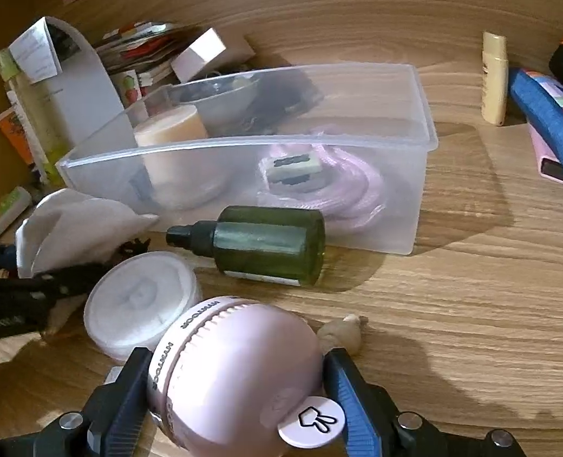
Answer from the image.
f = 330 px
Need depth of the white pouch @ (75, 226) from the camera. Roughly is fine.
~0.17 m

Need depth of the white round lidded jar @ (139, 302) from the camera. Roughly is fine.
~0.15 m

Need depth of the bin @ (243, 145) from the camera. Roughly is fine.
~0.17 m

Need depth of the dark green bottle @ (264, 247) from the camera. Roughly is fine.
~0.17 m

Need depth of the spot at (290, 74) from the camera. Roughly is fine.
~0.28 m

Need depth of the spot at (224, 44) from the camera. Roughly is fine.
~0.32 m

